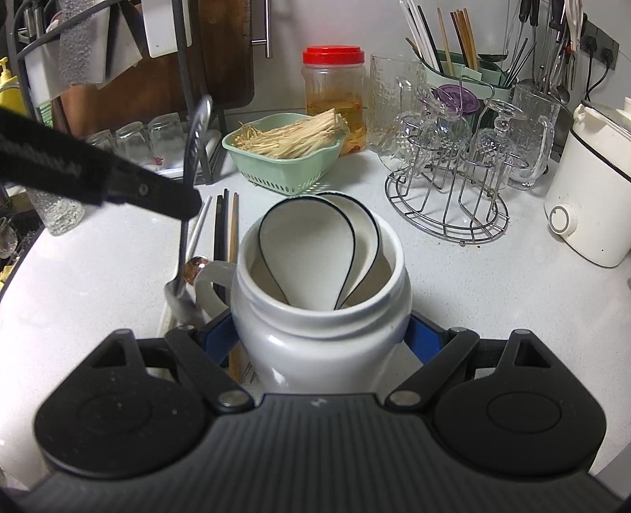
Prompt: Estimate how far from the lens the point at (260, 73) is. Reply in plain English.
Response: Its depth is about 17.1 inches.

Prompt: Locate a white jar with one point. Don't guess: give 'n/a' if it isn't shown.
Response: (315, 327)

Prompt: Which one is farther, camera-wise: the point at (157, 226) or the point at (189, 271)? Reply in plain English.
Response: The farther one is the point at (157, 226).

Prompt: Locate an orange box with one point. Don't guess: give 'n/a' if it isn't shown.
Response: n/a

